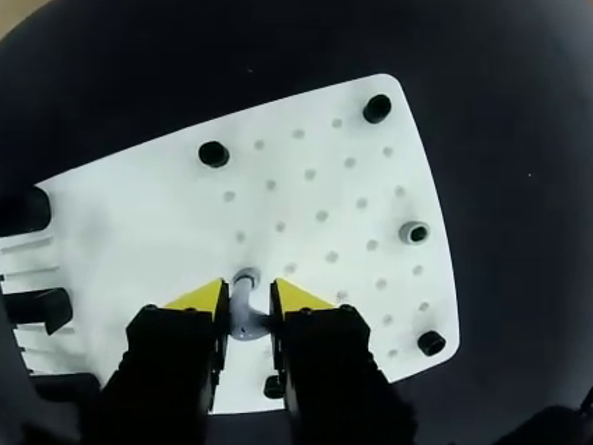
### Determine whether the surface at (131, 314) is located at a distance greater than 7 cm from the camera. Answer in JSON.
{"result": true}

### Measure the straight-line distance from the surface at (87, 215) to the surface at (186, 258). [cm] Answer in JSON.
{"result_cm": 6.6}

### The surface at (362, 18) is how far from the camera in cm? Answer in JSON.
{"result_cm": 13.6}

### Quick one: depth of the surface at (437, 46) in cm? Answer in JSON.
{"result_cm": 13.6}

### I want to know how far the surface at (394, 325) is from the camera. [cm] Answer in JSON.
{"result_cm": 13.6}

